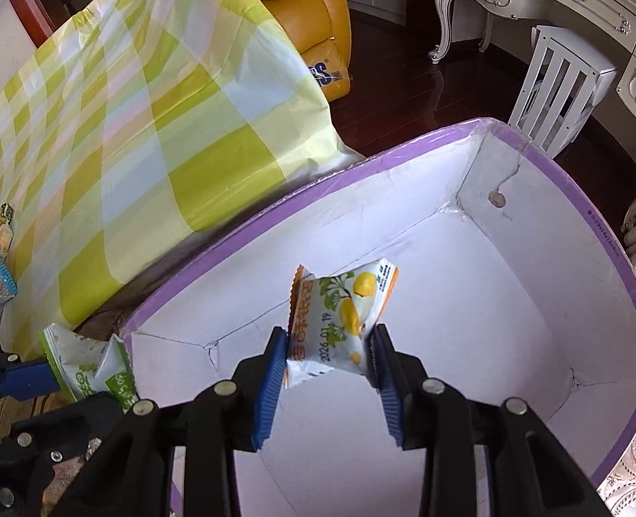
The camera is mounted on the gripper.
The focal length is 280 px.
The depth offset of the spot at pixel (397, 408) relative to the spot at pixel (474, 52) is -1.051 m.
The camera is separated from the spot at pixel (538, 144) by 0.732 m.
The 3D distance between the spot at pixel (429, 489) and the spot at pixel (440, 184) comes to 0.220 m.
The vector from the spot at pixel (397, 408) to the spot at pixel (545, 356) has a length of 0.229 m.
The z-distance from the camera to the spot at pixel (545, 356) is 0.189 m.
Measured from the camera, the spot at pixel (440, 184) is 0.214 m away.
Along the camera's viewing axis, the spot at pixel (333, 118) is 0.974 m out.
